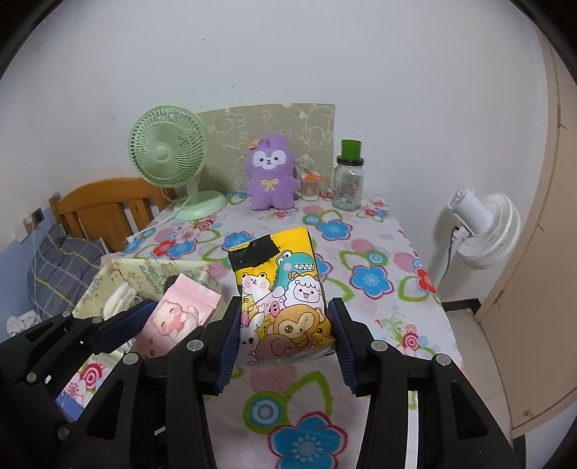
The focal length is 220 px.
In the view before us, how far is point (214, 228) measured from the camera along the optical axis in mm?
540

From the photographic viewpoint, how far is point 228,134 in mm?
616

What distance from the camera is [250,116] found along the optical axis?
22.93 inches

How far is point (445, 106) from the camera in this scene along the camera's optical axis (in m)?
0.477

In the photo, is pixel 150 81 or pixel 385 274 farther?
pixel 150 81

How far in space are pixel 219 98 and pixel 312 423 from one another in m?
0.777

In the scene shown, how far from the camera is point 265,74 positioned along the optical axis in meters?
0.501

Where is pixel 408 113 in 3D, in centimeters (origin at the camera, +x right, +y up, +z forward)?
(37.9, 41.5, 52.3)

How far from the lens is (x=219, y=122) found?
0.593 meters

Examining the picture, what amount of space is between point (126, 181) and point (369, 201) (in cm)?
87.7

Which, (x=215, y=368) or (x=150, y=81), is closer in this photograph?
(x=215, y=368)

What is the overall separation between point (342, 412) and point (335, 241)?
341 millimetres

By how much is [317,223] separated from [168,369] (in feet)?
1.640

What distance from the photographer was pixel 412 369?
0.213 ft

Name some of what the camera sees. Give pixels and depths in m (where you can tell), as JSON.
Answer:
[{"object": "white fan", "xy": [483, 227]}, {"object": "pink pack", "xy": [173, 318], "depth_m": 0.126}, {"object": "yellow tissue pack", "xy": [281, 289], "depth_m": 0.108}]

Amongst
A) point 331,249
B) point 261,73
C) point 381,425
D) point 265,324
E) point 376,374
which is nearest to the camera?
point 381,425

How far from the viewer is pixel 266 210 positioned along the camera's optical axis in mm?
605

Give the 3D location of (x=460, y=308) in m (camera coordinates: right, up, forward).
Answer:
(1.101, -0.389, 1.052)
